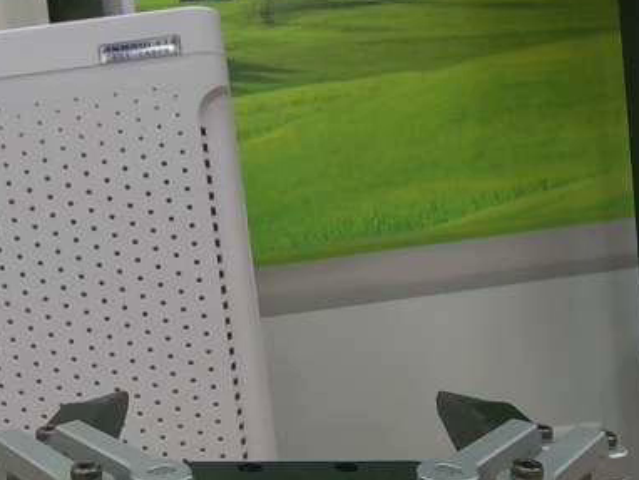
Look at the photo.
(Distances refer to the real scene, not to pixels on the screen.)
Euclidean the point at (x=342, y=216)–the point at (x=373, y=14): 13.0 inches
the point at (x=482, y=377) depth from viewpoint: 45.1 inches
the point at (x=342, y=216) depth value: 43.3 inches
